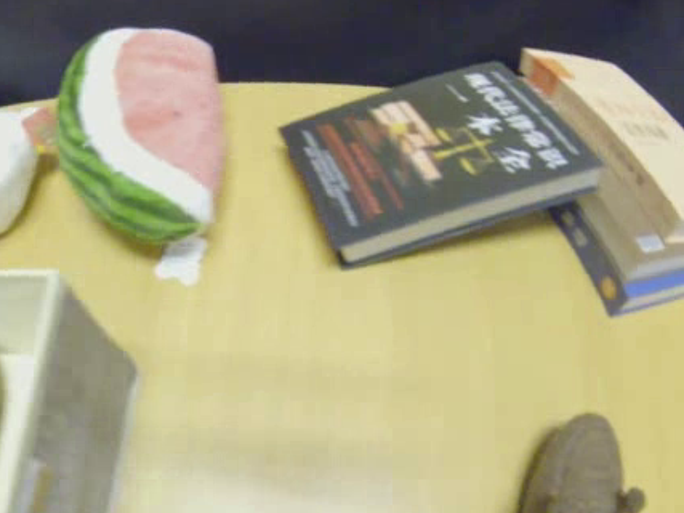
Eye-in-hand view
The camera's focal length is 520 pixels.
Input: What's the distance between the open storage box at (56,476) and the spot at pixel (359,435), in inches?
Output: Around 8.8 inches
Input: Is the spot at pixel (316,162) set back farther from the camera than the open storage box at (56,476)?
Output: Yes
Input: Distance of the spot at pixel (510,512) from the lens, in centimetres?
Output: Around 34.1 centimetres
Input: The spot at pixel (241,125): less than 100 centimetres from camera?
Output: Yes
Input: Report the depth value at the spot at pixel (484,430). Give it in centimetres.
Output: Around 38.2 centimetres
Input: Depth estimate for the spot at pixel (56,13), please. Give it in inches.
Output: Around 22.8 inches
